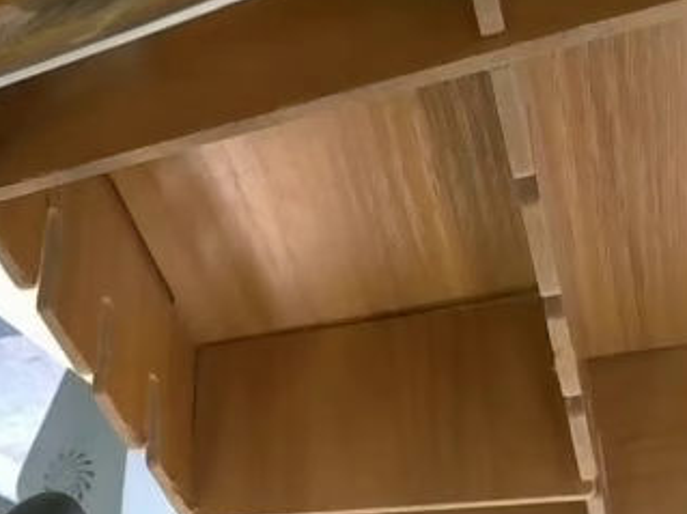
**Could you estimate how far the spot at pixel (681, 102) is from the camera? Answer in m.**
0.196 m

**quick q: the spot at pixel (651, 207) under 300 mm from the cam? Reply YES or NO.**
YES

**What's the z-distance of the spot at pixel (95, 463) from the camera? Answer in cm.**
119.4 cm

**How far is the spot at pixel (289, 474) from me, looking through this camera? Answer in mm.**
214 mm

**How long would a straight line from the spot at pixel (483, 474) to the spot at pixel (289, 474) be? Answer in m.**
0.044 m

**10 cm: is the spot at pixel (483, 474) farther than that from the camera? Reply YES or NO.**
YES

